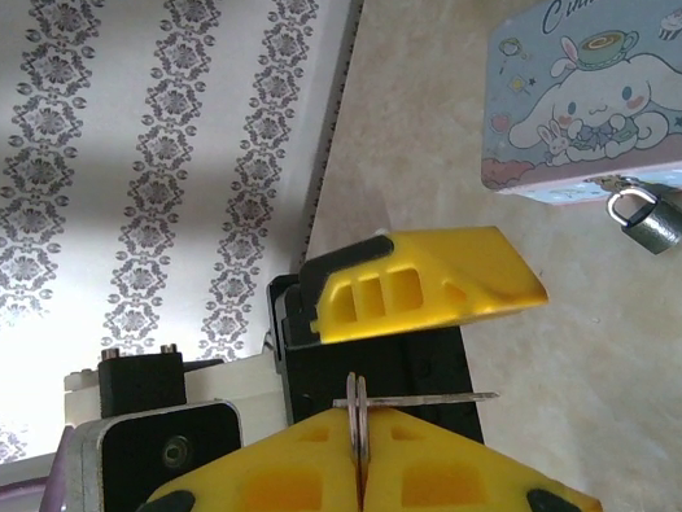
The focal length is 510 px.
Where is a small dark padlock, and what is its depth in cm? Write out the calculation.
Pixel: (658, 227)
Opposite edges: (614, 193), (680, 240)
Size in the image = √((680 − 614)² + (240 − 193)²) = 81 px
Real size ≈ 5.0 cm
Depth = focal length × real size / size in the image = 510 × 5.0 / 81 = 31.5 cm
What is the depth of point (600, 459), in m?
0.345
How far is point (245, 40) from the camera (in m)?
0.686
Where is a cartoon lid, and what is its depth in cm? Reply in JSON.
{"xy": [634, 69], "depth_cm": 28.5}
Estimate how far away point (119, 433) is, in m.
0.131
